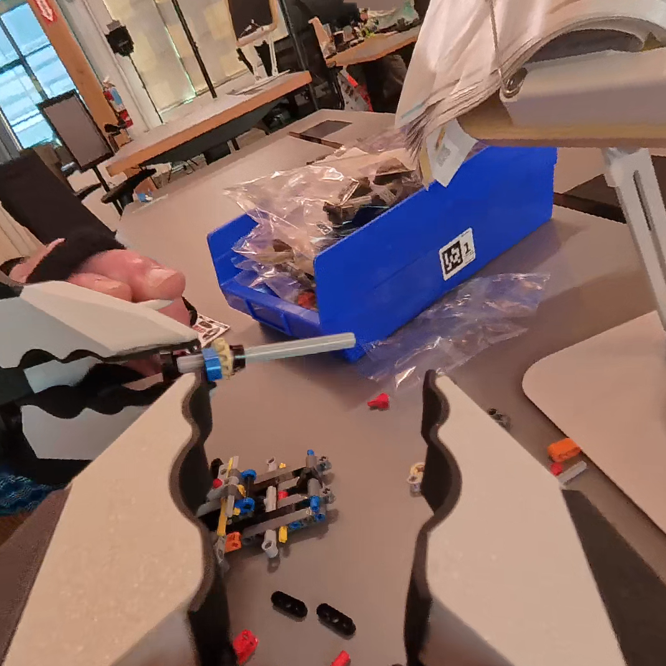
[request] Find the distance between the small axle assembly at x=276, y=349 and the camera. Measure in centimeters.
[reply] Looks like 16.2 cm.
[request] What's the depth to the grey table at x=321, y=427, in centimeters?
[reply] Approximately 37.3 cm.
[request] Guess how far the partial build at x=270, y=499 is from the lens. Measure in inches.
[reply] Around 12.1 in.
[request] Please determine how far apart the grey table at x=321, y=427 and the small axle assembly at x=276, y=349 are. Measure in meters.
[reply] Around 0.223 m.
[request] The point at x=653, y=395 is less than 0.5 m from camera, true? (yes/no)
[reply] yes
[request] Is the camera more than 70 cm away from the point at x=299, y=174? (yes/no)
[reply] no
